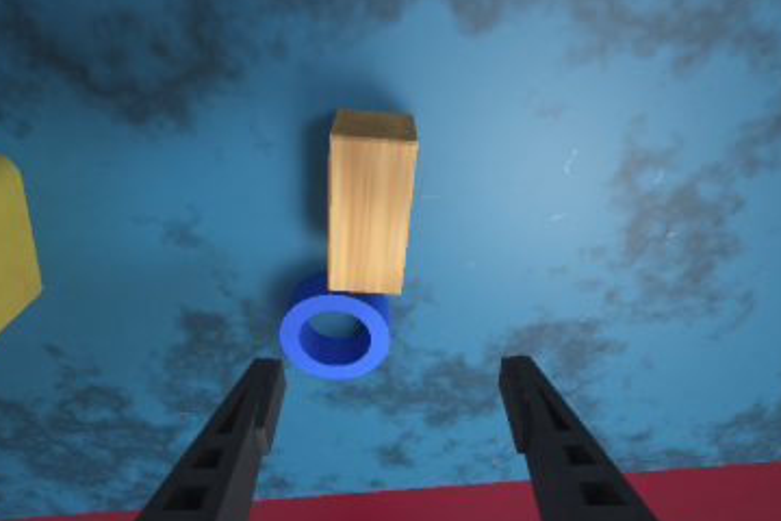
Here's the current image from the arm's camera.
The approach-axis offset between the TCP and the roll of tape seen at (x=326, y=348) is 83 mm.
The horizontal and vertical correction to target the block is 7 mm left and 22 mm up.
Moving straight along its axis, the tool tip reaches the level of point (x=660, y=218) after 91 mm.
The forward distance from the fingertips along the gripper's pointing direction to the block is 57 mm.
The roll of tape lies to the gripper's left.
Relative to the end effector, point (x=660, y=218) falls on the right.
